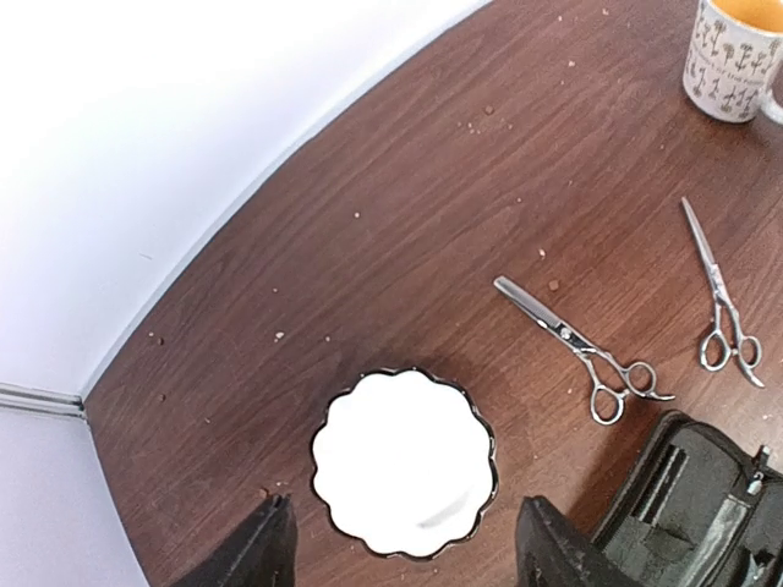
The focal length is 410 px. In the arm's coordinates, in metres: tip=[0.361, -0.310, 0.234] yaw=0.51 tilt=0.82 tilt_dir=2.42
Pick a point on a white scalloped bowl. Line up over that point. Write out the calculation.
White scalloped bowl: at (404, 449)
Spot straight below the gripper: (496, 470)
Gap right in the picture: about -0.065 m
Gap up in the picture: about 0.015 m
Picture right, in the arm's axes = (cos(yaw), sin(yaw)) = (cos(0.51), sin(0.51)) = (0.873, 0.488)
Picture up, in the arm's axes = (-sin(yaw), cos(yaw)) = (-0.488, 0.873)
Move = gap right * picture right + gap up * picture up = -0.065 * (0.873, 0.488) + 0.015 * (-0.488, 0.873) = (-0.064, -0.019) m
Target = tip + move = (0.361, -0.310) + (-0.064, -0.019) = (0.297, -0.329) m
Distance to move = sqrt((-0.064)^2 + (-0.019)^2) = 0.067 m
Already lined up (within 0.02 m)? 0.067 >= 0.02, so no
